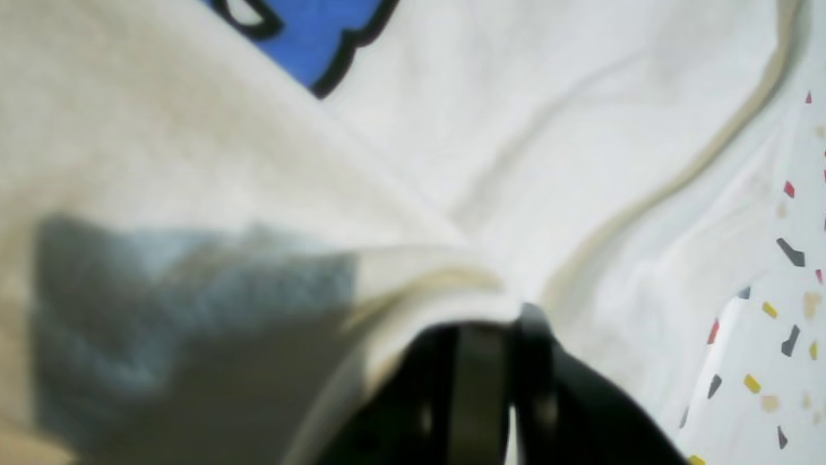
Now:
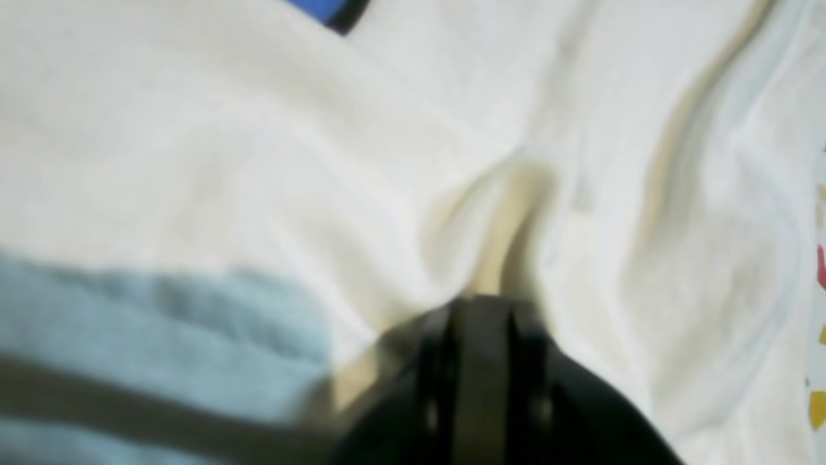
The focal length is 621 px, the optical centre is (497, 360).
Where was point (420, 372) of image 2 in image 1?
on the gripper
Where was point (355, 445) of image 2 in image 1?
on the gripper
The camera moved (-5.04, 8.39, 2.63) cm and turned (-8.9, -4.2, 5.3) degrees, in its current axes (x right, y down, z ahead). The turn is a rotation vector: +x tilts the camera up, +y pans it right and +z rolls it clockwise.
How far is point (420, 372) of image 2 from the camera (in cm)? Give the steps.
Match in image 1: it moves with the camera, so can't triangulate
Depth by eye ≈ 9.3 cm
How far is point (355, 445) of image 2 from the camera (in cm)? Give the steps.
Match in image 1: it moves with the camera, so can't triangulate
Depth by eye ≈ 8.1 cm
